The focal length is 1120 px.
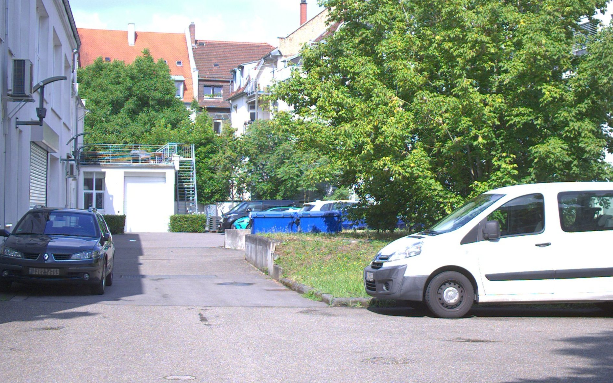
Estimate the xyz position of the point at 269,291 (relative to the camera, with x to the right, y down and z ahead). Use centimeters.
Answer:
(-69, 184, 2078)

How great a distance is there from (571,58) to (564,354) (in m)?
17.5

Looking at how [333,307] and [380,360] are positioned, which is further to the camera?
[333,307]

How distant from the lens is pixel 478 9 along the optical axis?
77.5 feet

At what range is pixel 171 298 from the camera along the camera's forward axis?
1832cm

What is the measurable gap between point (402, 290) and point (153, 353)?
555cm

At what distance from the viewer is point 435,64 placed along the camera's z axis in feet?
80.0

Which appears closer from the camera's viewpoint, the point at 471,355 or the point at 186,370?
the point at 186,370

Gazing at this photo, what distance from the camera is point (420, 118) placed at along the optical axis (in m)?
25.7

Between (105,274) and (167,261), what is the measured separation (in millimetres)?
12579

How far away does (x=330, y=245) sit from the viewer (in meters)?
25.1

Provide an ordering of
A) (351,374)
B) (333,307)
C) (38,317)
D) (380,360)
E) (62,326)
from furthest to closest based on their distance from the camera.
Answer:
1. (333,307)
2. (38,317)
3. (62,326)
4. (380,360)
5. (351,374)

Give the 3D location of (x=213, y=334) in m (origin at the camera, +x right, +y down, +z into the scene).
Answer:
(-1.07, 1.63, 12.77)

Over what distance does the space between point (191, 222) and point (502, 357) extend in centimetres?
5491

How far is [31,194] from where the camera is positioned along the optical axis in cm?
2573

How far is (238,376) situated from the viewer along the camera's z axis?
9.30 meters

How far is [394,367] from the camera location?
32.4 ft

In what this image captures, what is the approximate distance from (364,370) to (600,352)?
2.69 meters

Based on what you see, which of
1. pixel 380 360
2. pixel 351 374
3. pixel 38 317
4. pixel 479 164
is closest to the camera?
pixel 351 374

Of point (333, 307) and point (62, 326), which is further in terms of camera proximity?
point (333, 307)

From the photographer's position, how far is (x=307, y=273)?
76.6ft

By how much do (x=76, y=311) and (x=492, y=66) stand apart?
11102 mm

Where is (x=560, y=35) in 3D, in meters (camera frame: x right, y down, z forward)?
(5.19, -3.18, 22.86)
